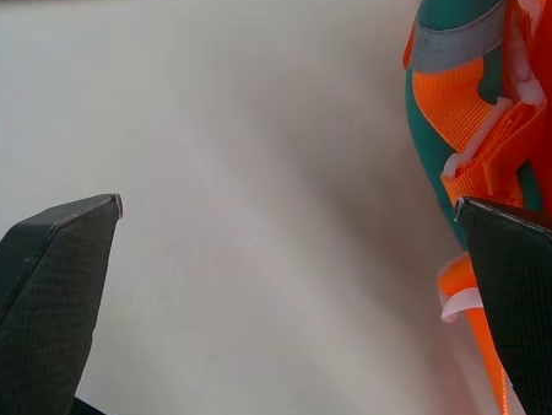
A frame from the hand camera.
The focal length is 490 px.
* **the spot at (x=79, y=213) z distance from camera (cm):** 8.3
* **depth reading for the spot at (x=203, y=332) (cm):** 17.9
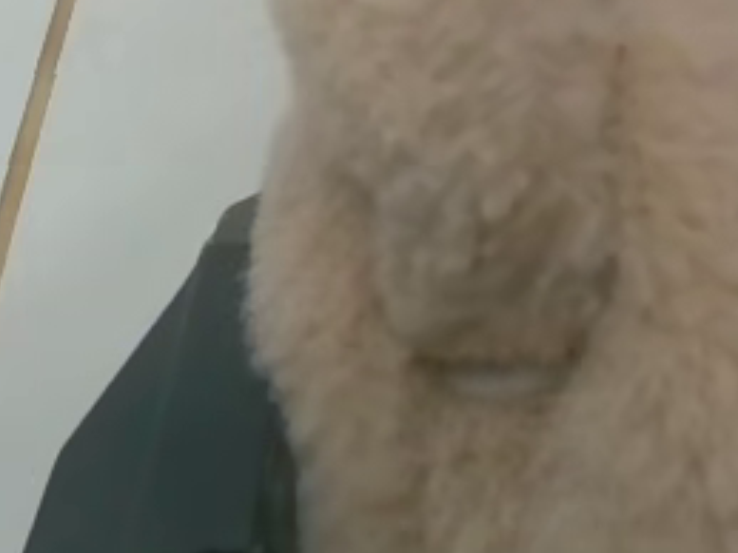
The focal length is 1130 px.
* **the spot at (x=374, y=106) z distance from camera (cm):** 6.0
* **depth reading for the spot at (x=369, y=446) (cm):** 6.3
